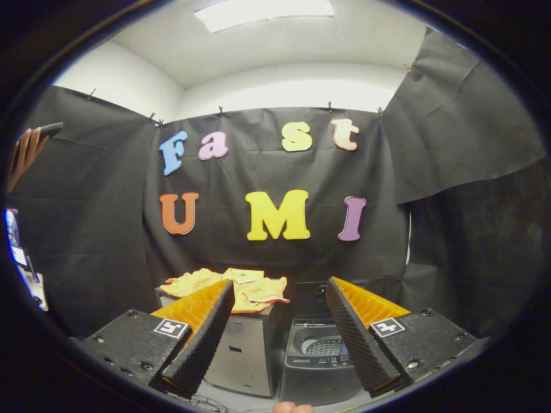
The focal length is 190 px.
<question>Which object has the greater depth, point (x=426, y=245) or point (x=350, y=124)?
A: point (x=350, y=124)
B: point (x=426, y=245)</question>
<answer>A</answer>
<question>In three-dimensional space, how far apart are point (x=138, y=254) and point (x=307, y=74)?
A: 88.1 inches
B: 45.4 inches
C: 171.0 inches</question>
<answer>A</answer>
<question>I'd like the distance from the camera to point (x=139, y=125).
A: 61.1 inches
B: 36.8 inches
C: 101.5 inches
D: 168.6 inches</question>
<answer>B</answer>
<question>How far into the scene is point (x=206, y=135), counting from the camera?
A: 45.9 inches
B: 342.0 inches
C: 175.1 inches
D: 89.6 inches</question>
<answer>A</answer>
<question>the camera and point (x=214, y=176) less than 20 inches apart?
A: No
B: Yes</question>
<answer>A</answer>
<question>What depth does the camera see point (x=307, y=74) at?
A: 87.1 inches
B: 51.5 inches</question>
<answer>B</answer>
